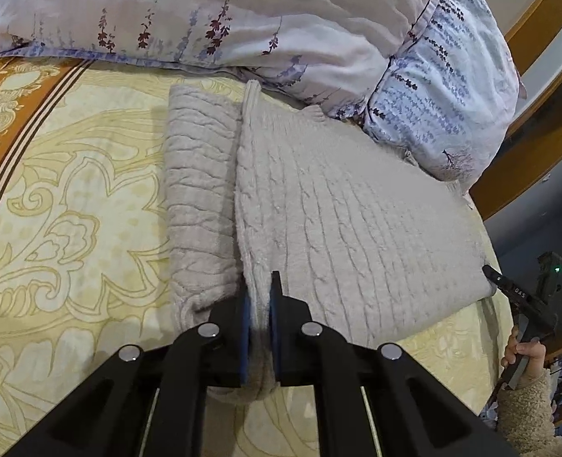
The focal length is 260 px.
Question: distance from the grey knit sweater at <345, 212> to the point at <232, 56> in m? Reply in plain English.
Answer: Close to 0.175 m.

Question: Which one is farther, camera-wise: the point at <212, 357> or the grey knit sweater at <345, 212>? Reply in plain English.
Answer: The grey knit sweater at <345, 212>, by depth.

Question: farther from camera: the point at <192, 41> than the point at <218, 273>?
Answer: Yes.

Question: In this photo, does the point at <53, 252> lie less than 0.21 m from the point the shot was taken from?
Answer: Yes.

